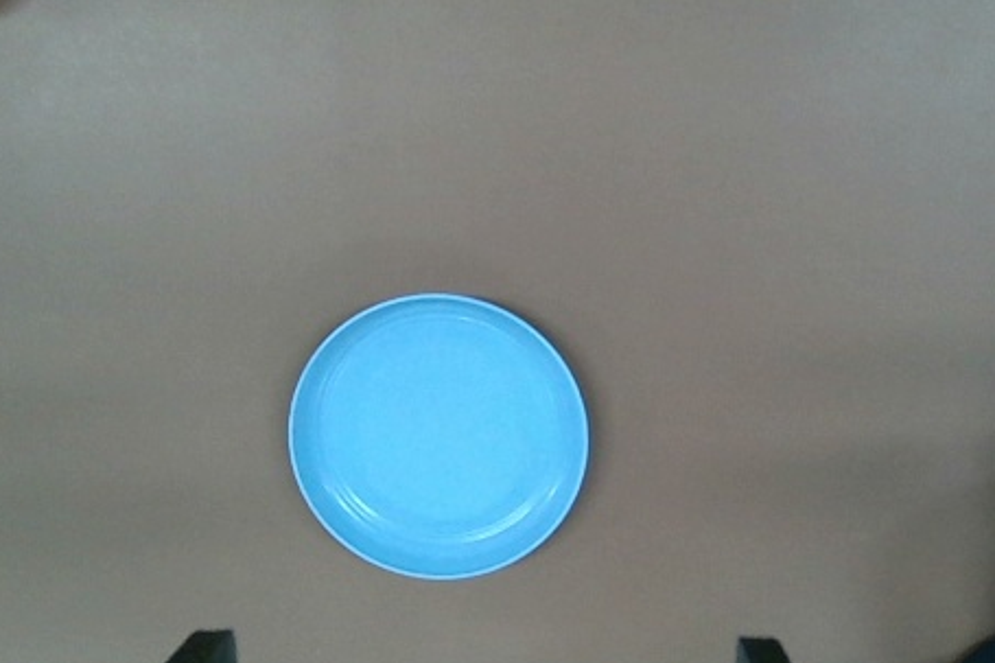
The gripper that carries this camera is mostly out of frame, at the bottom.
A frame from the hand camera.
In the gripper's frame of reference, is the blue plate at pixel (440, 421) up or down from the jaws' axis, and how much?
0.036 m down.

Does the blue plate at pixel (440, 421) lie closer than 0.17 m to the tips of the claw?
No.

